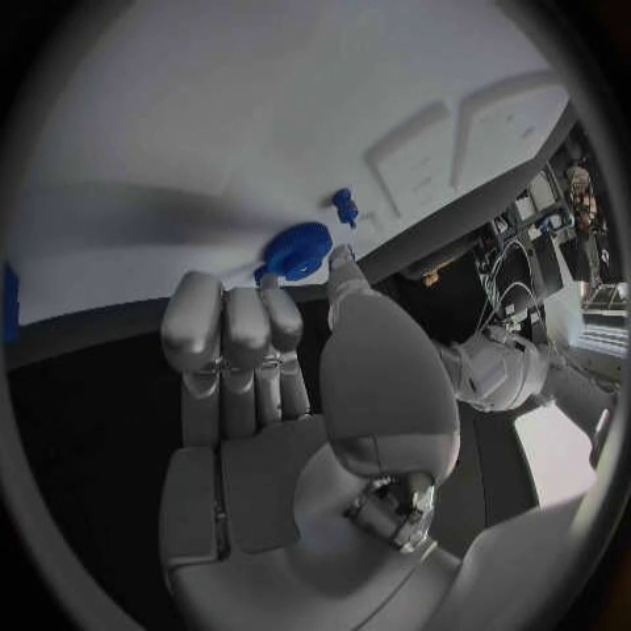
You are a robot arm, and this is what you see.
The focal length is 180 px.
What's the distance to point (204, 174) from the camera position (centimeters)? 5.7 cm
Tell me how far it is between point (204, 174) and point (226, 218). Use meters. 0.031 m
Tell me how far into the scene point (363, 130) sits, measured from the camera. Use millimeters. 65 mm
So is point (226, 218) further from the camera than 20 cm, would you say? No
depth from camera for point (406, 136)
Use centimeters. 6.8 cm
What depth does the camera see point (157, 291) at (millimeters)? 109 mm
